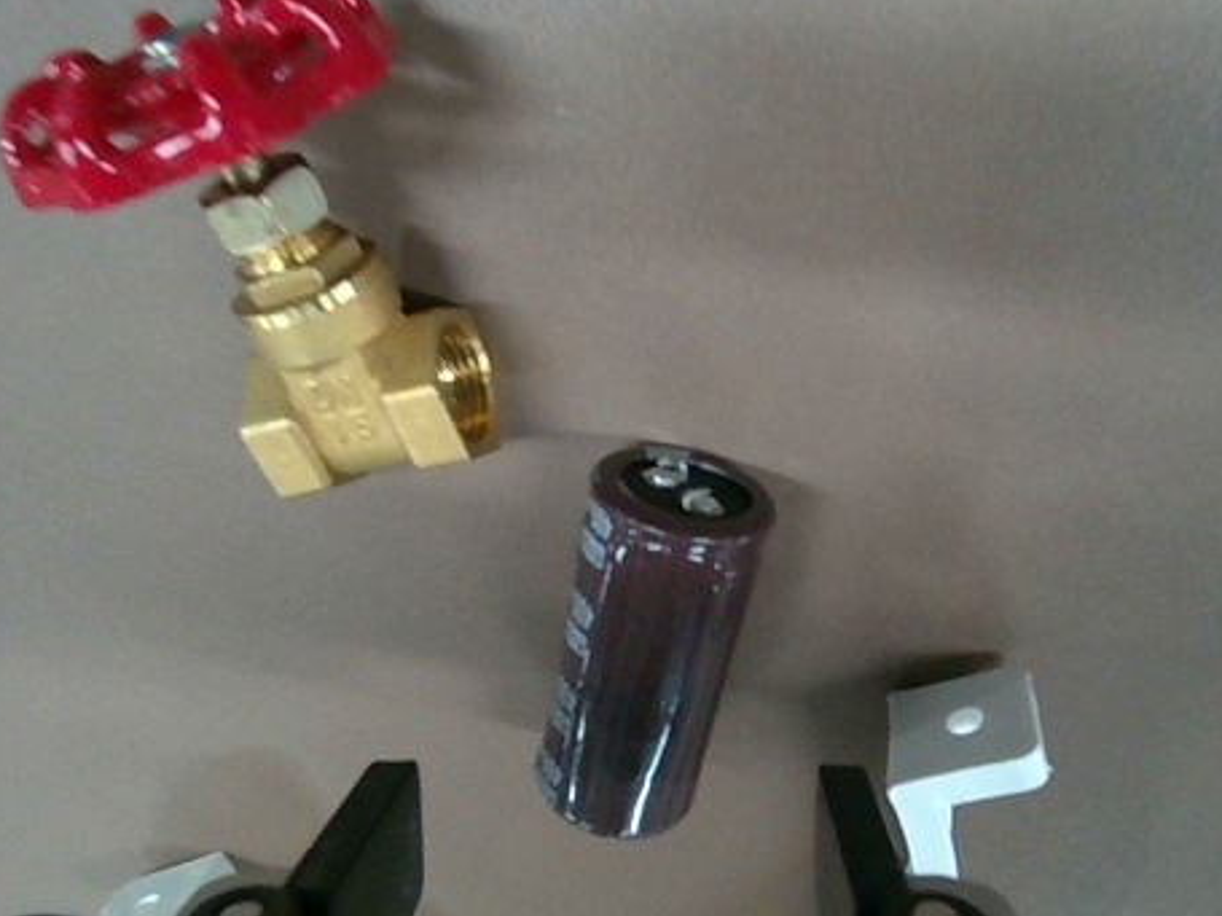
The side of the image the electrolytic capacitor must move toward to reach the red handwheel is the left.
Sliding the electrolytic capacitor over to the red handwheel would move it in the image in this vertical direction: up.
